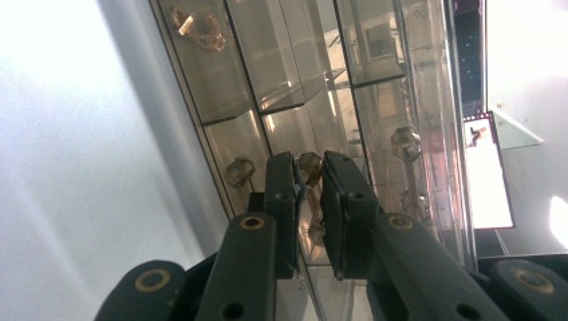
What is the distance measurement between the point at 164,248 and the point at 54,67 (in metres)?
0.07

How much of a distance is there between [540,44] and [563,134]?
0.84 metres

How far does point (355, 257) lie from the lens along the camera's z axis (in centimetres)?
7.8

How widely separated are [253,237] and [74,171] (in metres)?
0.06

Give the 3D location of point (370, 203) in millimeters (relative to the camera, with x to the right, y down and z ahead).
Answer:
(22, 11, 75)

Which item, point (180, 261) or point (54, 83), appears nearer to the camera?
point (54, 83)

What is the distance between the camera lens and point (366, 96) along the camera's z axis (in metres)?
0.11

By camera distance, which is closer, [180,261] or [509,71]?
[180,261]

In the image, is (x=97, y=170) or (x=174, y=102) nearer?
(x=97, y=170)

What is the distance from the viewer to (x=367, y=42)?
10.1 centimetres

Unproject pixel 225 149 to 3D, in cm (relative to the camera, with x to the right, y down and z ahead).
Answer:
(-2.6, -0.5, 13.1)

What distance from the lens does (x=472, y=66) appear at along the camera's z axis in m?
1.38

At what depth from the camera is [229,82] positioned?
0.405 feet

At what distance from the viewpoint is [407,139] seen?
106mm

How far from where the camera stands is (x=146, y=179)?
0.347 ft

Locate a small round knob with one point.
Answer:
[308, 161]

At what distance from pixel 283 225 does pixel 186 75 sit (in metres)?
0.08

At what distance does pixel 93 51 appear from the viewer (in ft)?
0.31
